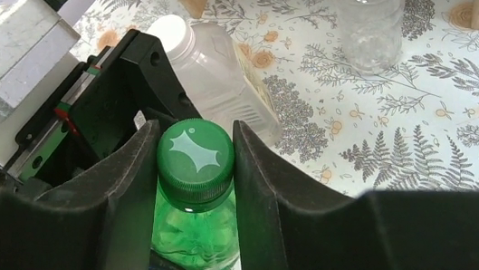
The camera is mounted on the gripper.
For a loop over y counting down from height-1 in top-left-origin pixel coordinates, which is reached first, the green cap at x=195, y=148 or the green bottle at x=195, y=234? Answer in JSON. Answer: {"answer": "the green bottle"}
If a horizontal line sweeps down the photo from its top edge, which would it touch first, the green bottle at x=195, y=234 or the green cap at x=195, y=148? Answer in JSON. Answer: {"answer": "the green cap"}
